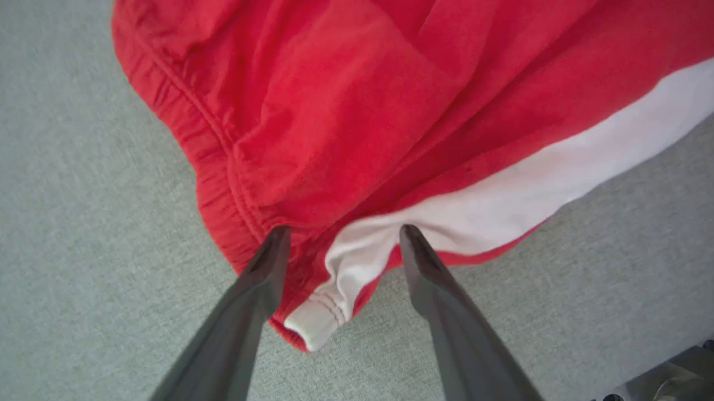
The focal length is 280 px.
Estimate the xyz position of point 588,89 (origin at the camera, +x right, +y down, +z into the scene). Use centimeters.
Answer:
(10.4, -5.0, 11.9)

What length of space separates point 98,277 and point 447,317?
18.9cm

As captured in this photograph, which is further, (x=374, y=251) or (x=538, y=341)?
(x=538, y=341)

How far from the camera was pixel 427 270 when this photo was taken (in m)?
0.082

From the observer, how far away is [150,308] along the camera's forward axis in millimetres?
156

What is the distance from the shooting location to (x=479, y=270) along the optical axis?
0.461 ft

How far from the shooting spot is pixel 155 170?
0.146 m

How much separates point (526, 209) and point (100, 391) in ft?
0.869

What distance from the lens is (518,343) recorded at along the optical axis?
0.142 meters

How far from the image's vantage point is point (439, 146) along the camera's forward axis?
0.409ft

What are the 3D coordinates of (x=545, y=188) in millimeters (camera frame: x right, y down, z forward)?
(87, -5, 125)

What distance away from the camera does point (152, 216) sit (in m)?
0.151

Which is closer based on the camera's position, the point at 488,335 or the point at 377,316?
the point at 488,335

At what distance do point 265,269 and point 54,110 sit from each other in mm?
142

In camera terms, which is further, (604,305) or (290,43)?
(604,305)

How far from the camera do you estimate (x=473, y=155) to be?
0.127 metres

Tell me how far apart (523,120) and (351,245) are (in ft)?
0.315
